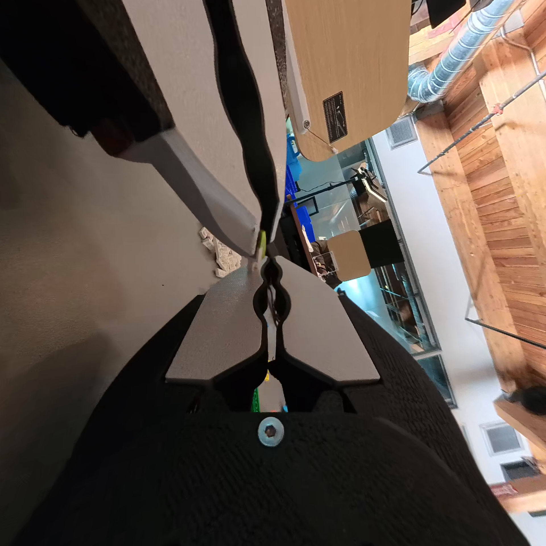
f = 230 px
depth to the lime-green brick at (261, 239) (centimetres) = 10.1
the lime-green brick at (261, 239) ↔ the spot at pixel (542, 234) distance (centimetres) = 344.9
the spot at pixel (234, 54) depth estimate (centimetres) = 7.5
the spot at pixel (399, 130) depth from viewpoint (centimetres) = 353.3
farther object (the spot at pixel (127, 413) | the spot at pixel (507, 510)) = spot at pixel (507, 510)
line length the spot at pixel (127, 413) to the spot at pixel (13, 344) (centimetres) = 4.9
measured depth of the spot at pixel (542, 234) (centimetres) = 225.9
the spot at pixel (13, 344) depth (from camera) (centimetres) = 7.1
